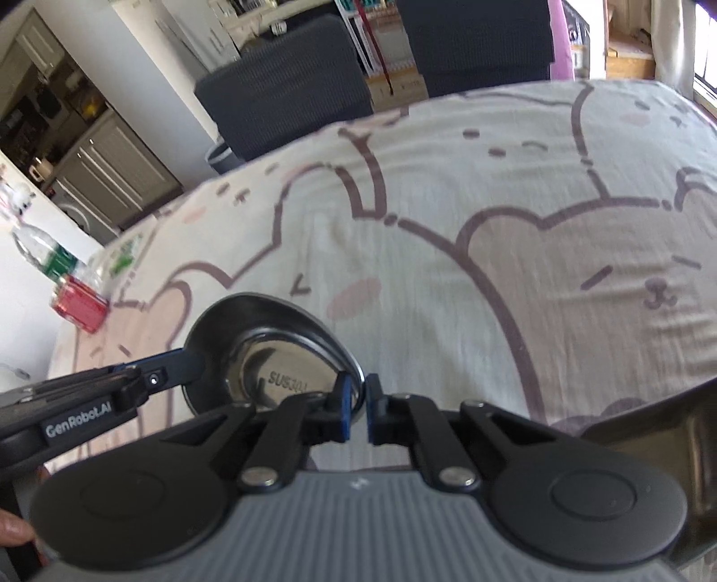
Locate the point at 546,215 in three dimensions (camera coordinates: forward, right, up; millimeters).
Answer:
(255, 169, 81)

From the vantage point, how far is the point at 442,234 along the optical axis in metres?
0.283

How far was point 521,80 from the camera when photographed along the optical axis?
2.201ft

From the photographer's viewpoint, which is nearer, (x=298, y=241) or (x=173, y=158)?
(x=298, y=241)

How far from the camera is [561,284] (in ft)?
0.738

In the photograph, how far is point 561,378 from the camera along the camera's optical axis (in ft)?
0.641

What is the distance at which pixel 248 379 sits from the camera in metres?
0.193

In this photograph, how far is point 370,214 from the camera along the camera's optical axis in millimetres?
323

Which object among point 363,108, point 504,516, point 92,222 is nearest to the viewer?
point 504,516

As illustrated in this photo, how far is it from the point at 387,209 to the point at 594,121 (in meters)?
0.297

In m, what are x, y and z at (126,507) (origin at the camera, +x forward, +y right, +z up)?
(0.040, -0.041, -0.036)

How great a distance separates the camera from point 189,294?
36.6 centimetres

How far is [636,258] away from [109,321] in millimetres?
674

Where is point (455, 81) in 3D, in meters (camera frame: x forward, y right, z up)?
(0.717, 0.261, 0.606)

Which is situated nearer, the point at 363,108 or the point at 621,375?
the point at 621,375

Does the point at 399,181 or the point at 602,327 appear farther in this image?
the point at 399,181

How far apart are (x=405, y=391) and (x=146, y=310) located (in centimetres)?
36.7

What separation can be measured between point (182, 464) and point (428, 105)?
467 millimetres

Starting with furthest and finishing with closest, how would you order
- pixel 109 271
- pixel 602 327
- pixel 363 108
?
pixel 363 108, pixel 109 271, pixel 602 327

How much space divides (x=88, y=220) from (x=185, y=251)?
8.871 ft

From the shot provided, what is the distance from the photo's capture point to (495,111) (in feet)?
1.115

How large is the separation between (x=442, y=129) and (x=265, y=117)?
1.804 feet

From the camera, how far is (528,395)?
199 mm
